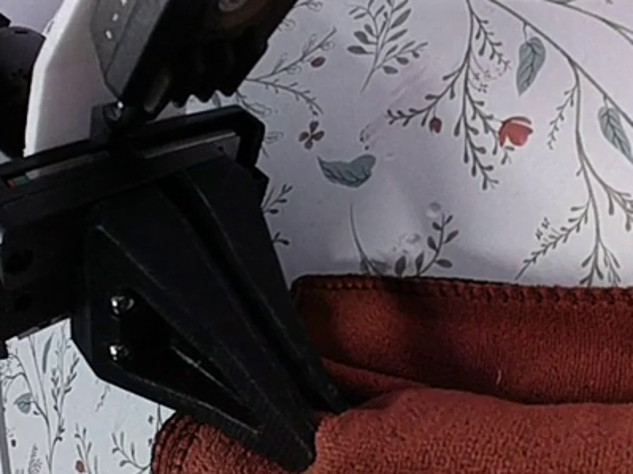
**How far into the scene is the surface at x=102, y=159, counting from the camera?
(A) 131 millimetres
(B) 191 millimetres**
A

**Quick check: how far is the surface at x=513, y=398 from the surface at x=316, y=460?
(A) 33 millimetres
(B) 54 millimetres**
B

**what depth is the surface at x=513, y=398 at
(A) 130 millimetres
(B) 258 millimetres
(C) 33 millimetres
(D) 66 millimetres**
A

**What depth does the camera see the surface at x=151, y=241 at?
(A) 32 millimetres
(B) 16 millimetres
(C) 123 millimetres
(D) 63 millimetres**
C

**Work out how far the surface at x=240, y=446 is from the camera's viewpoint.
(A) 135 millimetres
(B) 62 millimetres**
A

